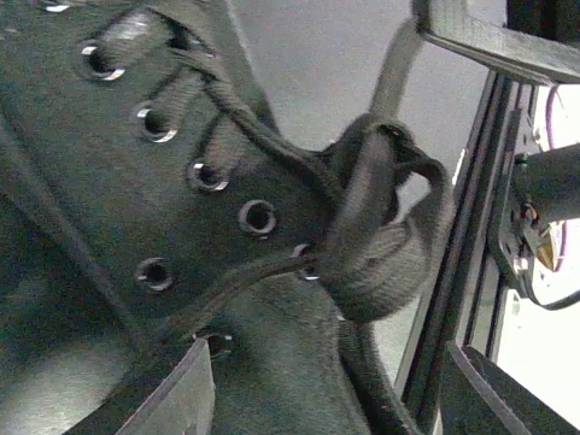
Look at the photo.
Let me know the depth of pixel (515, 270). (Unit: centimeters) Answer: approx. 34.8 cm
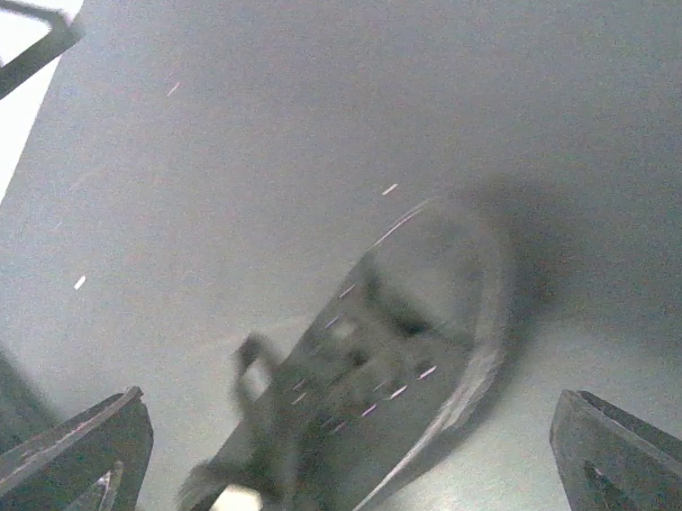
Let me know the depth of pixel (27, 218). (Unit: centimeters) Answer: approx. 50.2 cm
